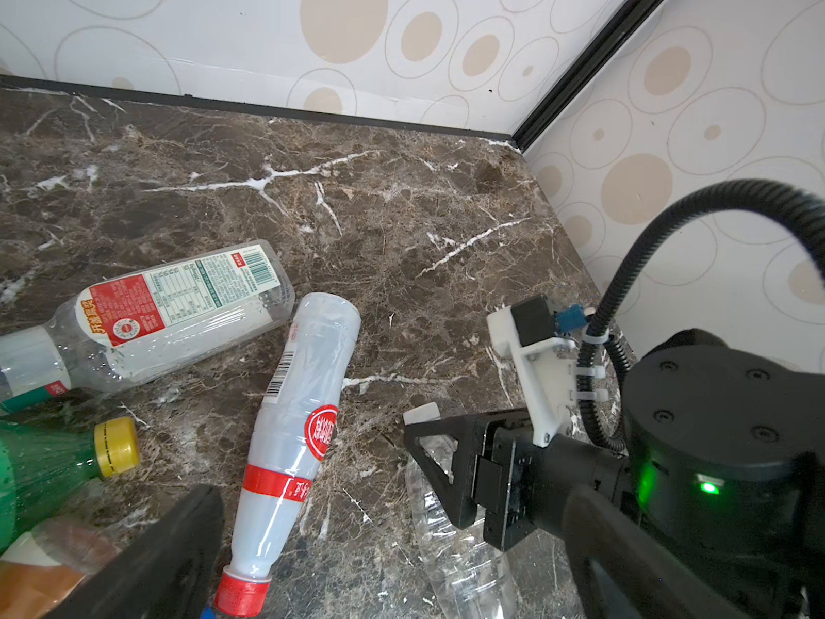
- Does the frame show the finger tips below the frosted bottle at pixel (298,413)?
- Yes.
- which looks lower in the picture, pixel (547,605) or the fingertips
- In the picture, pixel (547,605) appears lower than the fingertips.
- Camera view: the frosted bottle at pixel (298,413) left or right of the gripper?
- I'd say left.
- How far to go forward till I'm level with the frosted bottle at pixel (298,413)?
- Something like 12.3 centimeters.
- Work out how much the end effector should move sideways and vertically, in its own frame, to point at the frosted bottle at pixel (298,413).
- The gripper should go 6.5 centimeters to the left and 8.3 centimeters down.
